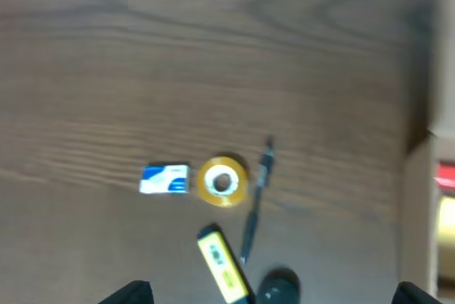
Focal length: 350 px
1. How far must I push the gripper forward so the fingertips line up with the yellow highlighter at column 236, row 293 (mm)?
209 mm
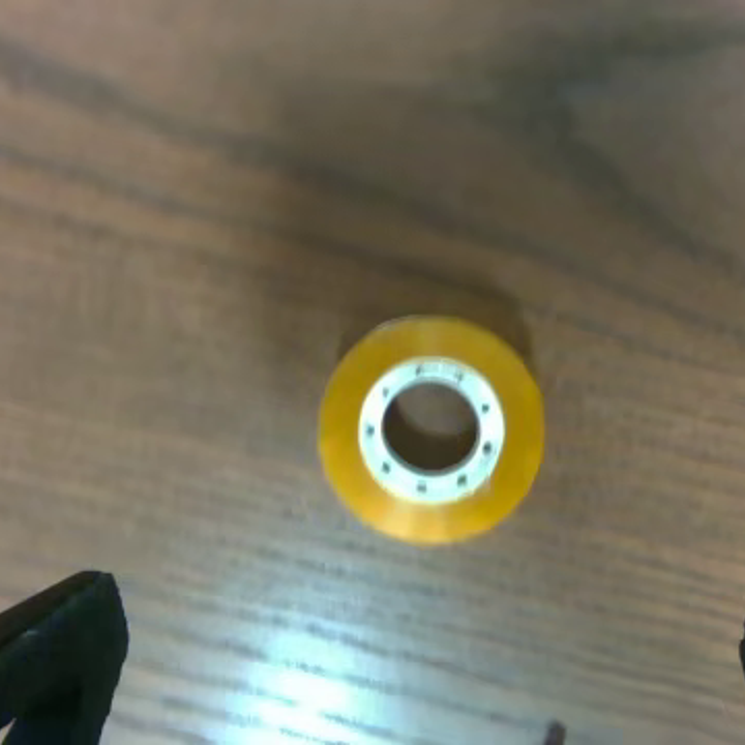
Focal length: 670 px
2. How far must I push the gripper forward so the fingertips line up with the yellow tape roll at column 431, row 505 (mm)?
64 mm
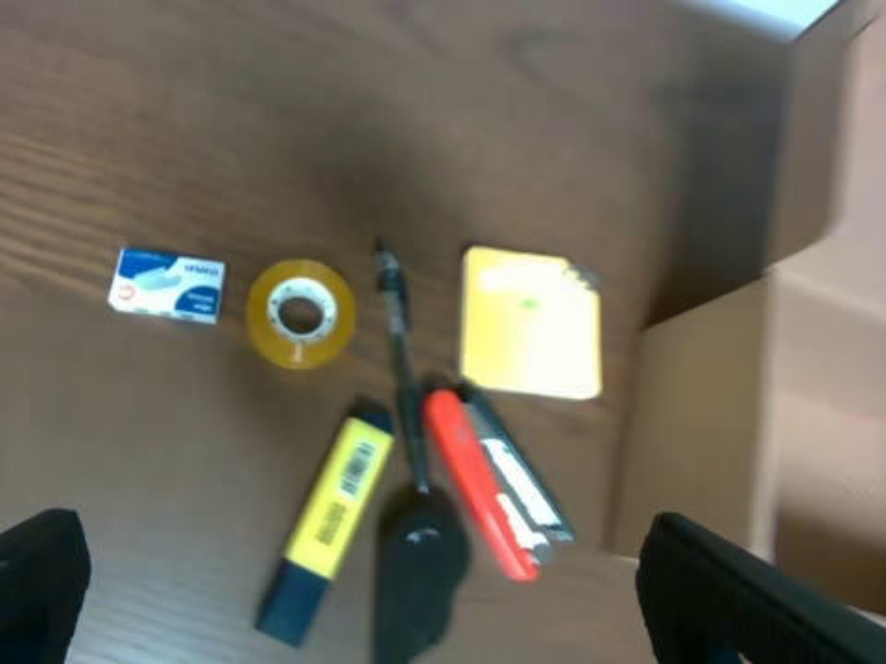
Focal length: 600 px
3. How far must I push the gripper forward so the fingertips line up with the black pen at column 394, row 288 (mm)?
237 mm
